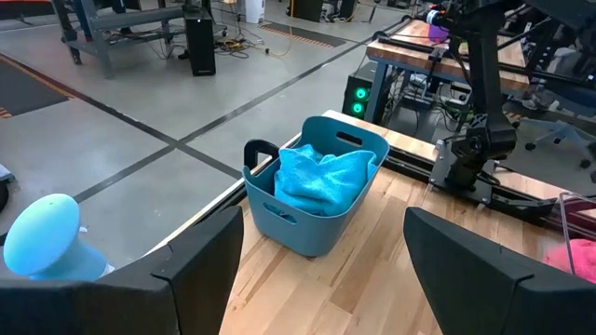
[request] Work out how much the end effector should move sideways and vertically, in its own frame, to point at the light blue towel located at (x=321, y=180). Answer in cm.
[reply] Move 2.7 cm to the right and 14.6 cm down.
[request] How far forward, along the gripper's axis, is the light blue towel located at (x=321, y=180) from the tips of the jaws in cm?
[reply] 40.3 cm more.
